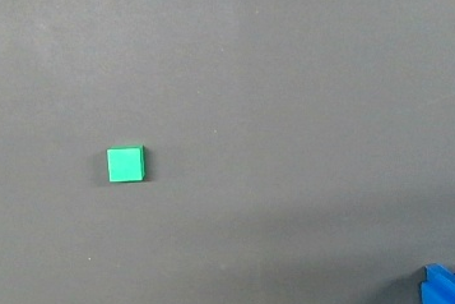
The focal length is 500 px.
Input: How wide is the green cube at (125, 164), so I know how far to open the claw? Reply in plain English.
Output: The green cube at (125, 164): about 3.9 centimeters.
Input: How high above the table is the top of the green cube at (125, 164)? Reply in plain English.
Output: Its top is 2.0 centimeters up.
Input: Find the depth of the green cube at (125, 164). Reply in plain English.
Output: 55.3 centimeters from the camera.
